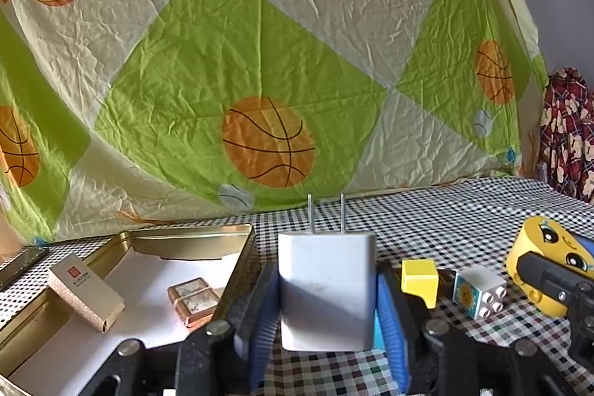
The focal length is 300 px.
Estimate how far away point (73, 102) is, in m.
0.367
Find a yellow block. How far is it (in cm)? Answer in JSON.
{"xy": [540, 235], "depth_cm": 14.9}
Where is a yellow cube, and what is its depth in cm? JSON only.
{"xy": [419, 273], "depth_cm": 20.1}
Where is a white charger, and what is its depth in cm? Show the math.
Location: (329, 284)
Endpoints: (279, 273), (375, 271)
Apparent size = √((375 − 279)² + (273 − 271)²) = 96 px
Real size ≈ 3.5 cm
Distance from the camera = focal length × real size ÷ apparent size = 300 × 3.5 ÷ 96 = 10.9 cm
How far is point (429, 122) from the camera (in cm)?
58.1
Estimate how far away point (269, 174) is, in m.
0.506
